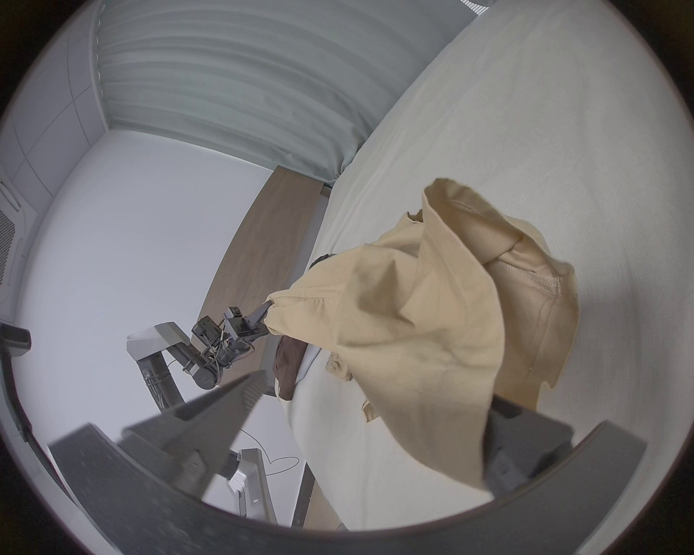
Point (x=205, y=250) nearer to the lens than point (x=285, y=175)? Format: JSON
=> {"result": true}
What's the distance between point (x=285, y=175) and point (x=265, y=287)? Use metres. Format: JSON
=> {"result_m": 0.848}
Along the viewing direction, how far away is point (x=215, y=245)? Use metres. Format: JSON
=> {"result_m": 0.999}
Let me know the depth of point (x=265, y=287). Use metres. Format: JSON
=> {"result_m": 1.002}
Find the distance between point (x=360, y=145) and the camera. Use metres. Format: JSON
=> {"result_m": 1.024}
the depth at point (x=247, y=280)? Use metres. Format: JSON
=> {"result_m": 0.972}
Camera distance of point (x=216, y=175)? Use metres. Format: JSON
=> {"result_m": 1.107}
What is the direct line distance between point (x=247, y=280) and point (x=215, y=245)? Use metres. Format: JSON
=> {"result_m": 0.327}
